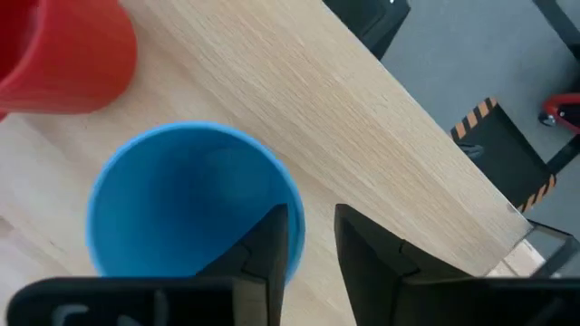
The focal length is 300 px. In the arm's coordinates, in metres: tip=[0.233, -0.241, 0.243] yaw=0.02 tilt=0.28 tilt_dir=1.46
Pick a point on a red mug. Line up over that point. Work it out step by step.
Red mug: at (67, 37)
Going straight down, the gripper lands at: (297, 179)
Error right in the image ≈ -0.104 m
Error up in the image ≈ 0.071 m
Image right, in the arm's axes = (cos(yaw), sin(yaw)) = (cos(0.02), sin(0.02)) = (1.000, 0.020)
Image up, in the arm's axes = (-sin(yaw), cos(yaw)) = (-0.020, 1.000)
Move = error right · image right + error up · image up = -0.104 · (1.000, 0.020) + 0.071 · (-0.020, 1.000) = (-0.105, 0.069) m
New position = tip + move = (0.233, -0.241) + (-0.105, 0.069) = (0.128, -0.172) m
Length of the move = √((-0.105)² + 0.069²) = 0.126 m
Already lined up (within 0.02 m)? 0.126 ≥ 0.02, so no
